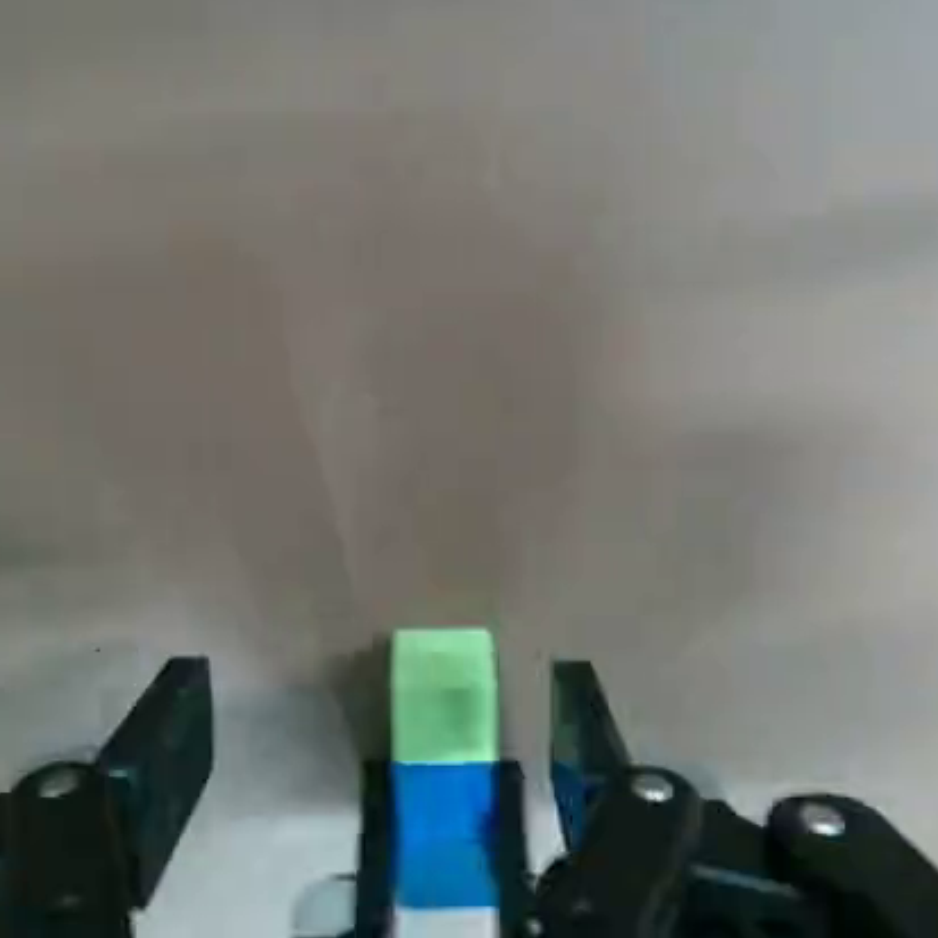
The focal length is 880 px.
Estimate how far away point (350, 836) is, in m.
0.201
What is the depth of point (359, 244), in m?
0.159
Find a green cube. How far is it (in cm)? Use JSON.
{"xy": [444, 668], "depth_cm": 16.3}
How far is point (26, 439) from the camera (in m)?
0.170
